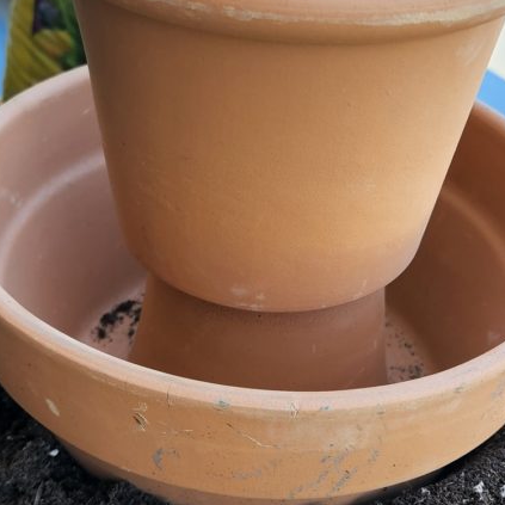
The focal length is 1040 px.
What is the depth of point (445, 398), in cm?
42.2
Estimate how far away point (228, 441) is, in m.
0.41
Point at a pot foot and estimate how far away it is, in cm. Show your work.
Location: (263, 343)
Edges: (136, 336), (383, 350)
Apparent span = sqrt((383 - 136)^2 + (350 - 336)^2) = 247 px
True span ≈ 12.6 cm
Distance from the camera = focal length * true span / apparent span = 1040 * 12.6 / 247 = 53.1 cm
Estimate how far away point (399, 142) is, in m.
0.42
